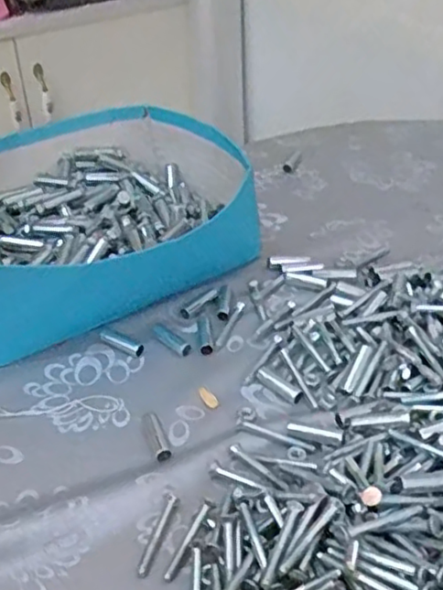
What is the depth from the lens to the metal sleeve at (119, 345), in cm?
53.8
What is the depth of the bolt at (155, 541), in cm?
40.4
